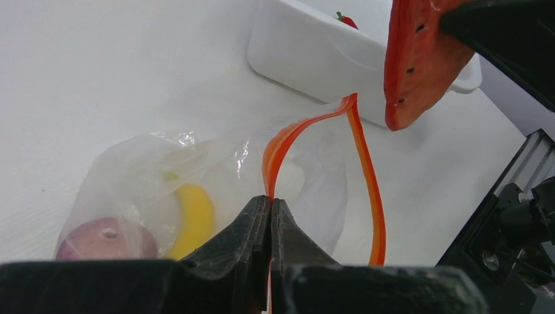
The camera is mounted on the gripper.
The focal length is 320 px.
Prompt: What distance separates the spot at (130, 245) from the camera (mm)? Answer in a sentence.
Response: The spot at (130, 245) has a depth from the camera of 343mm.

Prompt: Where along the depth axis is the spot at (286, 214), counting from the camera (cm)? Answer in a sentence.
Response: Seen from the camera, the spot at (286, 214) lies at a depth of 11.9cm.

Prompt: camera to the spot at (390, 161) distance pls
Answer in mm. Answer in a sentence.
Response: The camera is separated from the spot at (390, 161) by 487mm.

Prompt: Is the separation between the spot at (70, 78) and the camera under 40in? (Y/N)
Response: Y

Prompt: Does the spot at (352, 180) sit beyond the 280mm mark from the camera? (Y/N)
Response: Y

